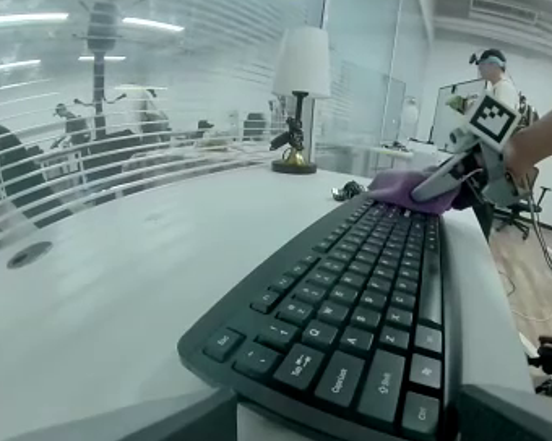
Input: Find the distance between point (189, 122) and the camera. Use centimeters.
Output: 56.1 centimeters
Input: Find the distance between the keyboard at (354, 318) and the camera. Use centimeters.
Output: 12.0 centimeters
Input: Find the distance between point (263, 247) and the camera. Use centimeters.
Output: 26.6 centimeters
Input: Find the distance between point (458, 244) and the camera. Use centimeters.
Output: 27.0 centimeters
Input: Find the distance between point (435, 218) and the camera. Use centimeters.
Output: 30.7 centimeters
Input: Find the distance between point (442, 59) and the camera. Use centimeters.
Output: 253.4 centimeters
